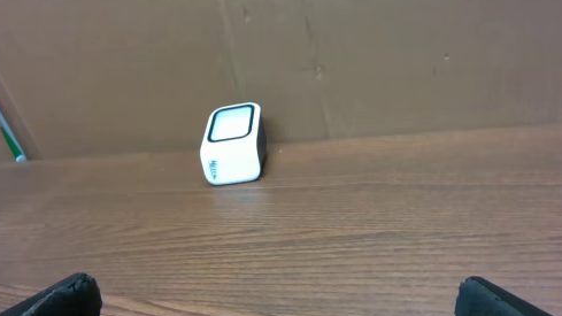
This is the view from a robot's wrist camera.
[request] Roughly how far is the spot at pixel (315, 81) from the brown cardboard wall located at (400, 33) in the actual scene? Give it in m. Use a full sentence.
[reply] A straight line from the spot at pixel (315, 81) to the brown cardboard wall located at (400, 33) would be 0.151 meters long.
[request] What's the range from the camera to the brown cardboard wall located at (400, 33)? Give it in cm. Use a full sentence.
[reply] In this image, the depth of the brown cardboard wall located at (400, 33) is roughly 54.7 centimeters.
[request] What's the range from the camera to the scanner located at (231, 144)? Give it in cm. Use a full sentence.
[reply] From where the picture was taken, the scanner located at (231, 144) is about 55.9 centimeters away.
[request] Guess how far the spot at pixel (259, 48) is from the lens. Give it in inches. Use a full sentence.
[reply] The distance between the lens and the spot at pixel (259, 48) is 24.7 inches.
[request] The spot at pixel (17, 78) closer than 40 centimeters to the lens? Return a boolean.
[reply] False
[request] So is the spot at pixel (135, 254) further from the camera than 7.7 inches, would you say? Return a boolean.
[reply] True
